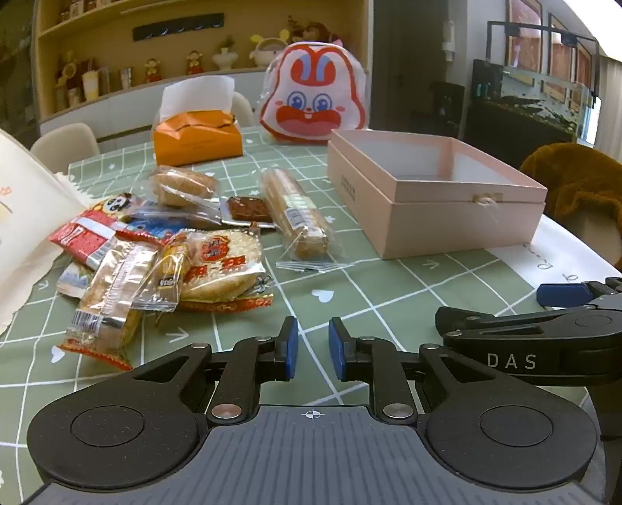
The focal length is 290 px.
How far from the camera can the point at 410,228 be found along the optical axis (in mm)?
221

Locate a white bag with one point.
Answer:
(23, 217)

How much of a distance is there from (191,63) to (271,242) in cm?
145.2

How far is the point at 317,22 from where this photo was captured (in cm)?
125.0

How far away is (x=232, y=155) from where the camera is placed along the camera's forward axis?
1.553ft

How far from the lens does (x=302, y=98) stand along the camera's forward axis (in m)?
0.484

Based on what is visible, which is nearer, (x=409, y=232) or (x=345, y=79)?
(x=409, y=232)

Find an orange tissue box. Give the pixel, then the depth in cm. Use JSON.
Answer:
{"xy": [197, 140], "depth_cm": 43.2}

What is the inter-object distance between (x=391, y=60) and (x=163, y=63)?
7.628ft

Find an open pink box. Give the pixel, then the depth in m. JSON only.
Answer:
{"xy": [436, 194], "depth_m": 0.209}

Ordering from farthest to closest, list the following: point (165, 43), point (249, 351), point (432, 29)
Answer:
point (432, 29) > point (165, 43) > point (249, 351)

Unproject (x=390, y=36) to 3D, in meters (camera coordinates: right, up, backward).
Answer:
(0.817, 2.271, -2.280)

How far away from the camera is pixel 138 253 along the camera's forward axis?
0.174m

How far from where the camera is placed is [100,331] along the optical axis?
0.131m

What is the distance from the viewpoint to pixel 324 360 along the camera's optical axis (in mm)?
155

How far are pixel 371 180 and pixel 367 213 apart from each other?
1.23 inches

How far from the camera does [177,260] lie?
16.6 cm

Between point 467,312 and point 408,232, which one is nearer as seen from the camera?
point 467,312

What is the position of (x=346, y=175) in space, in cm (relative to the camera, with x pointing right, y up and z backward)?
(3.8, 8.6, -30.0)

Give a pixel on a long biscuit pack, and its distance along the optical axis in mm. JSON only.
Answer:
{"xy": [297, 214], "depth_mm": 226}

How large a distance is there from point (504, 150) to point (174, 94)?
82.21 inches

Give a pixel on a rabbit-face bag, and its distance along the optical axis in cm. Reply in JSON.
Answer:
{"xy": [312, 103], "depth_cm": 48.7}
